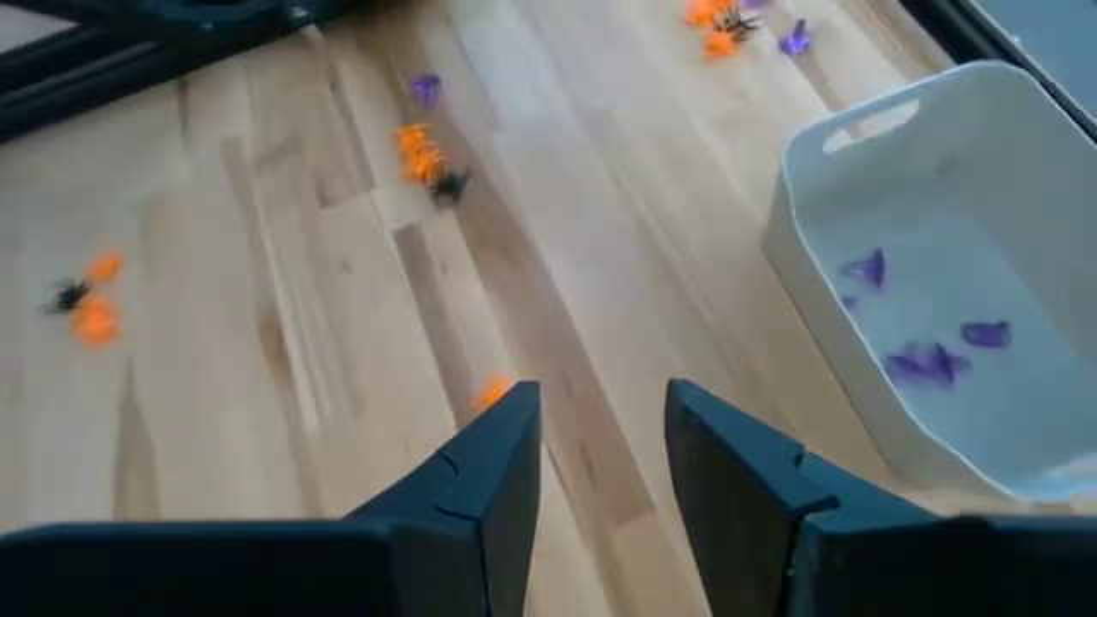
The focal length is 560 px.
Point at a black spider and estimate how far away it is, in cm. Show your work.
Position in the image: (71, 292)
Edge pixels: (47, 313), (79, 281)
Apparent span = √((79 − 47)² + (313 − 281)²) = 45 px
Real span ≈ 3.0 cm
Distance from the camera = focal length × real span ÷ apparent span = 560 × 3.0 ÷ 45 = 37.3 cm
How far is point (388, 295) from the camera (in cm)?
36.5
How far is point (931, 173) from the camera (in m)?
0.342
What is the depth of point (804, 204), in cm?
34.1
